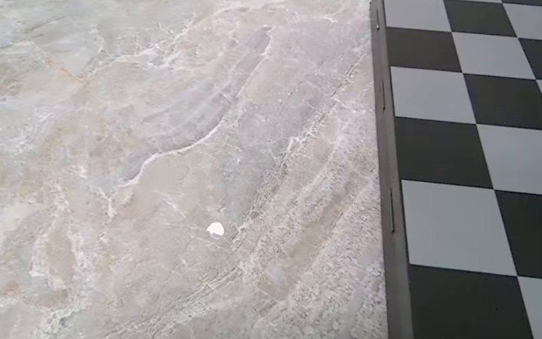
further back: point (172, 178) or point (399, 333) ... point (172, 178)
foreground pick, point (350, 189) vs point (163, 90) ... point (350, 189)
